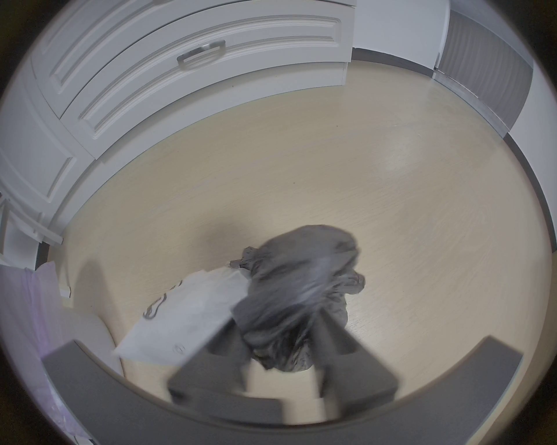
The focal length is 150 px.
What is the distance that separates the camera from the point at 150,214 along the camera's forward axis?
0.22 metres

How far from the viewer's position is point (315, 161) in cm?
22.0

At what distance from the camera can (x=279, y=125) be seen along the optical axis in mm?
273

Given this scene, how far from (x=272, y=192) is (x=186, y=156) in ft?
0.71

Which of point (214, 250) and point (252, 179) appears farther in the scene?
point (252, 179)

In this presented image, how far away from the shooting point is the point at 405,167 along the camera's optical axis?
20.1cm

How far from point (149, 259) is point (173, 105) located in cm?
36.2

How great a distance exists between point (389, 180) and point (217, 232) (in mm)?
258

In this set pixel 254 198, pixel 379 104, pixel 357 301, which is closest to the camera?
pixel 357 301

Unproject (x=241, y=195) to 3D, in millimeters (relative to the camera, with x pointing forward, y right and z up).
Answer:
(207, -51, 39)

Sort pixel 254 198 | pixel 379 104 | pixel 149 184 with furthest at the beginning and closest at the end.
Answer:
pixel 379 104 > pixel 149 184 > pixel 254 198

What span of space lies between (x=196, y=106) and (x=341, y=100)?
37.7 cm

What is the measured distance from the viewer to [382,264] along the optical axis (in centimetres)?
14.7

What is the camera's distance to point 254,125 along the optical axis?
28.4 centimetres

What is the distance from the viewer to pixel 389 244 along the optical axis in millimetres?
155

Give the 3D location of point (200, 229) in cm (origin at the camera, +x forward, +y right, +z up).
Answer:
(19.1, -10.6, -0.9)

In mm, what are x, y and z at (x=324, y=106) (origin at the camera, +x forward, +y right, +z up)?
(298, 111, 281)

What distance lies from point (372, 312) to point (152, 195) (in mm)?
389

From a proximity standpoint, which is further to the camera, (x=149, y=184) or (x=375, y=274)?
(x=149, y=184)

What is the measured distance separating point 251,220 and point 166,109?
38.0 cm

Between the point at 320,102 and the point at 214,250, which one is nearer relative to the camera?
the point at 214,250

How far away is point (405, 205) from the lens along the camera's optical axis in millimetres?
173

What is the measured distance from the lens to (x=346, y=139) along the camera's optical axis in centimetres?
23.7
